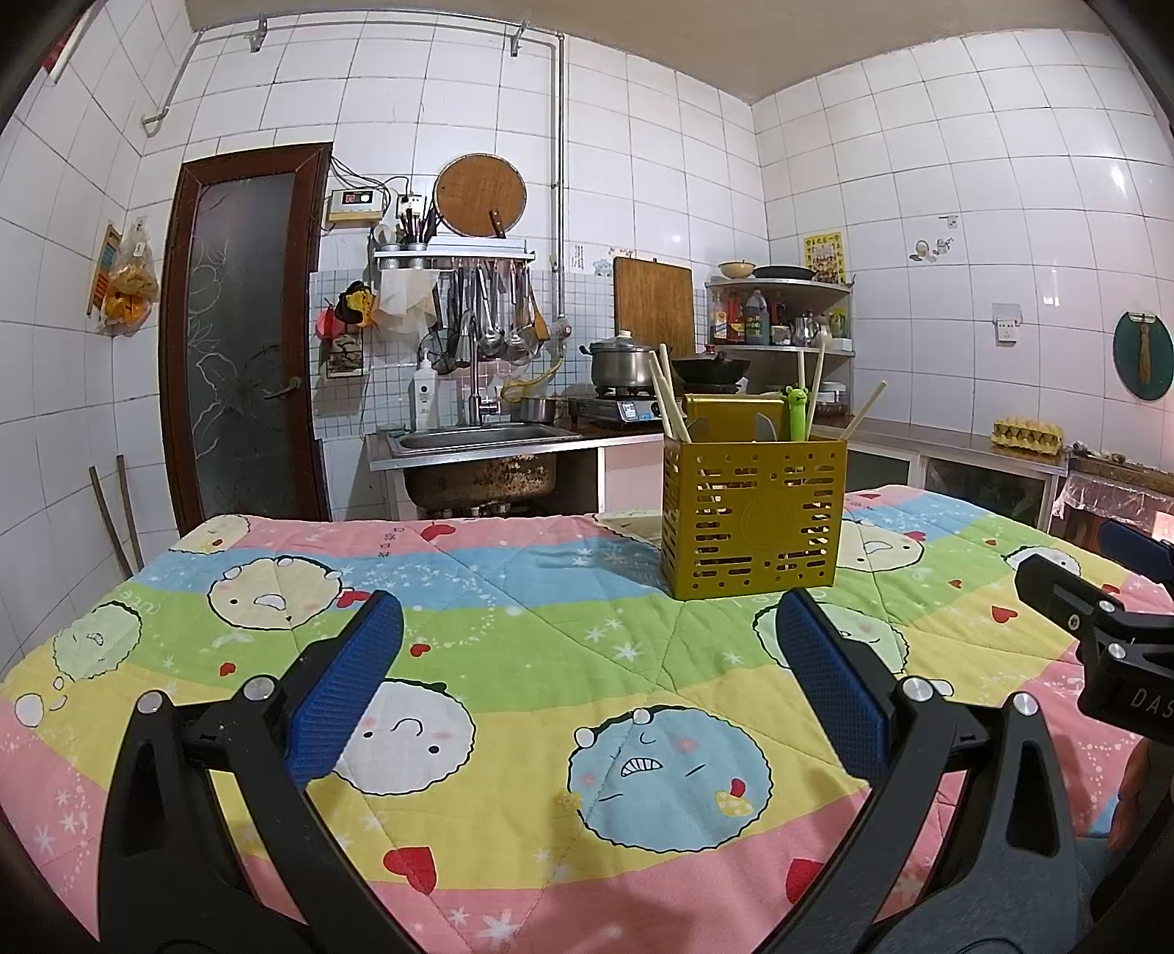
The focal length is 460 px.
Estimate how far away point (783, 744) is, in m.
0.18
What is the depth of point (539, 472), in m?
1.27
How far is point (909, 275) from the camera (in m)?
1.55
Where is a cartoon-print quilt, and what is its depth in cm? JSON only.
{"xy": [580, 759], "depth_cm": 18.8}
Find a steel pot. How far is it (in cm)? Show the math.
Pixel: (621, 362)
Opposite edges: (617, 388), (618, 334)
Apparent span = sqrt((618 - 617)^2 + (388 - 334)^2) = 54 px
Actual span: about 18.1 cm
Distance from the camera = focal length * actual span / apparent span = 460 * 18.1 / 54 = 154.2 cm
